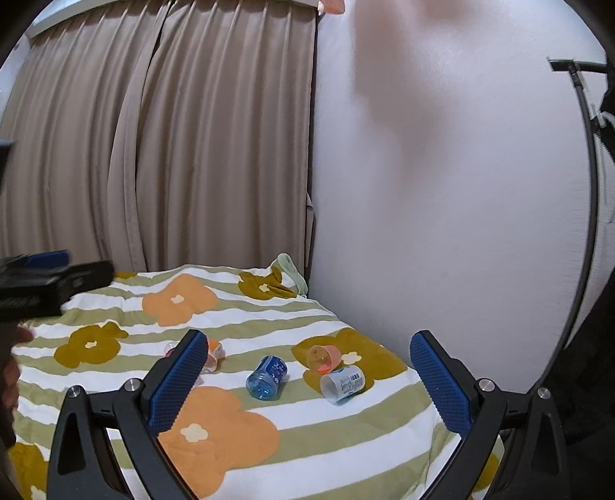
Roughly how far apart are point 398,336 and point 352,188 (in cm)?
62.1

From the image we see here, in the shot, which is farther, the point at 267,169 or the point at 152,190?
the point at 267,169

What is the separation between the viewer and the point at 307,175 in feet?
4.174

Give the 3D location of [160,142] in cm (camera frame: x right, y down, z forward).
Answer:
(-62.5, -46.6, 82.7)

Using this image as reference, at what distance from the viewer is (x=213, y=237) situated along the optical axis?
3.707ft

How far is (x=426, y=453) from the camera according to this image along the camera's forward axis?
0.284 meters

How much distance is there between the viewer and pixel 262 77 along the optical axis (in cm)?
94.7

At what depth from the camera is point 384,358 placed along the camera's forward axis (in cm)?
55.7

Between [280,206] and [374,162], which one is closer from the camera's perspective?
[374,162]

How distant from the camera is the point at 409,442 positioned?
31.9cm

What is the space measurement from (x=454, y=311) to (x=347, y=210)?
612 mm

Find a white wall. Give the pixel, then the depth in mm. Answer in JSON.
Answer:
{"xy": [445, 192], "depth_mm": 604}

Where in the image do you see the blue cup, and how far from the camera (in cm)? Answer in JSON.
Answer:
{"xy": [266, 378], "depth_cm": 45.0}

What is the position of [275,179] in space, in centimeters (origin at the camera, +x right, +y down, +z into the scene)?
(-16.1, -35.3, 118.5)

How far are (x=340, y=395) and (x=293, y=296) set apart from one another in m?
0.564

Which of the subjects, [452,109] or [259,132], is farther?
[259,132]

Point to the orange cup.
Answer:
(323,358)

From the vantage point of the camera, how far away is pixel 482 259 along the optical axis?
0.522 metres

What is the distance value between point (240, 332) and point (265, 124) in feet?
3.095

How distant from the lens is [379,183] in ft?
2.752

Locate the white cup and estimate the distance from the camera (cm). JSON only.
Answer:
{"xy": [342, 384], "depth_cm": 41.4}
